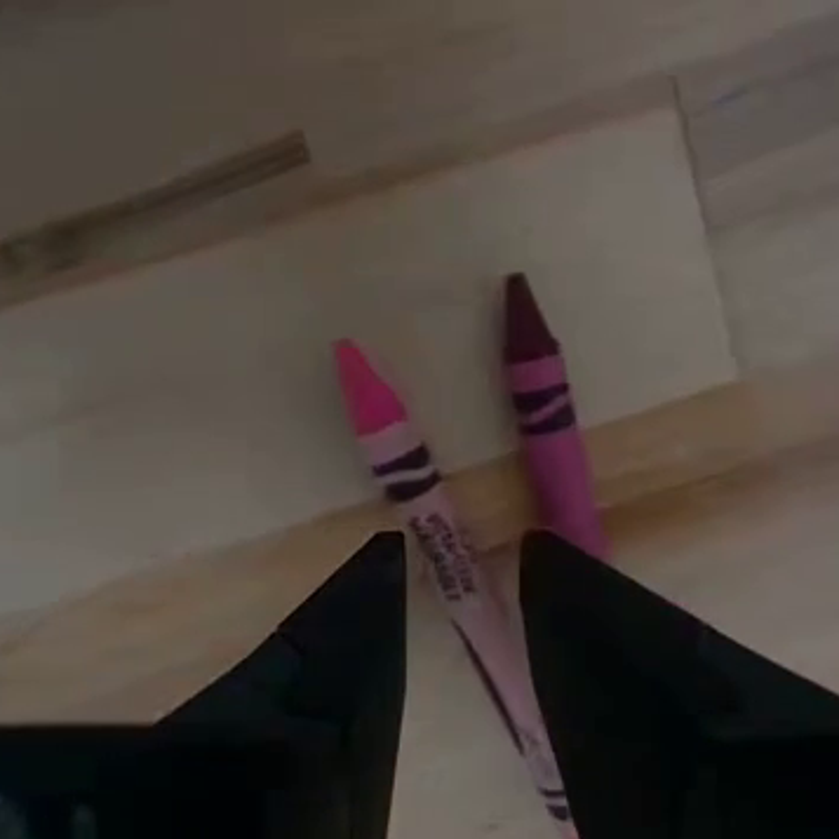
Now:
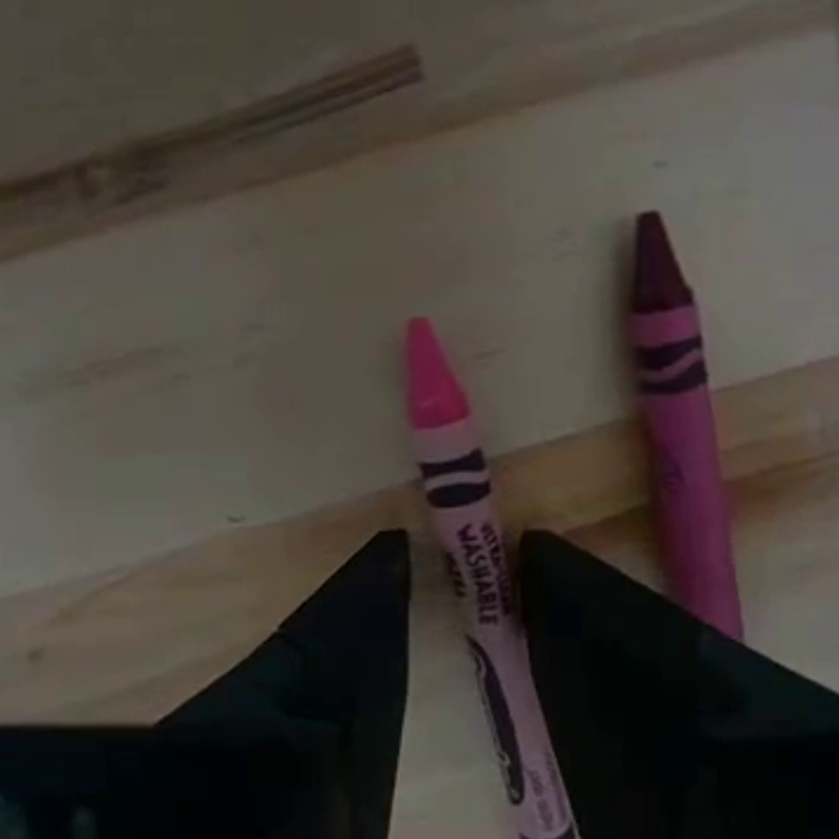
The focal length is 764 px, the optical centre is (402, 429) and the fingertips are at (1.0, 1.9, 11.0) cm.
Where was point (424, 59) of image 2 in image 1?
[309, 145]
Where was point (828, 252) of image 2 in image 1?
[676, 306]
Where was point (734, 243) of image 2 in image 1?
[592, 300]
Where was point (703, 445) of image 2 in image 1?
[578, 477]
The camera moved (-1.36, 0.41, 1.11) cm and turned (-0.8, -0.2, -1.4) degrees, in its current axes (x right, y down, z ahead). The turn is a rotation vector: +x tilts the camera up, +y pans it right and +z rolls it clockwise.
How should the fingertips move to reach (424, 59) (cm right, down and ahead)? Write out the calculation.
Same point in image 1: (309, 145)
Lens distortion: small
With the camera's turn undone = (309, 145) rotated by (0.8, 0.2, 1.4) degrees = (318, 131)
Shift in x = 318 - 424 = -106 px
Pixels from centre = 318 - 402 = -84 px
Depth = (focal length · move right - pixels from centre · move ahead) / shift = (764 · (-1.36) - (-84) · 1.11) / (-106) = (-1039.04 - (-93.24)) / (-106) = -945.8 / (-106) = 8.9 cm
Right of the camera = (x - centre x) · depth / focal length = (424 - 402) · 8.9 / 764 = 0.3 cm
Down from the camera = (y - centre y) · depth / focal length = (59 - 429) · 8.9 / 764 = -4.3 cm
Offset = (right, down, depth) - fingertips = (0.3, -4.3, 8.9) - (1.0, 1.9, 11.0) = (-0.7, -6.2, -2.1) cm
Would the fingertips close on that exact spot? no
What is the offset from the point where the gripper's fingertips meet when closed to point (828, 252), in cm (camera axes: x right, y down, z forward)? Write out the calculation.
Same point in image 1: (676, 306)
Lens distortion: small
With the camera's turn undone = (676, 306) rotated by (0.8, 0.2, 1.4) degrees = (683, 302)
Shift in x = 683 - 828 = -145 px
Pixels from centre = 683 - 402 = 281 px
Depth = (focal length · move right - pixels from centre · move ahead) / shift = (764 · (-1.36) - 281 · 1.11) / (-145) = (-1039.04 - 311.91) / (-145) = -1350.95 / (-145) = 9.3 cm
Right of the camera = (x - centre x) · depth / focal length = (828 - 402) · 9.3 / 764 = 5.2 cm
Down from the camera = (y - centre y) · depth / focal length = (252 - 429) · 9.3 / 764 = -2.2 cm
Offset = (right, down, depth) - fingertips = (5.2, -2.2, 9.3) - (1.0, 1.9, 11.0) = (4.2, -4.1, -1.7) cm
Would the fingertips close on that exact spot? no
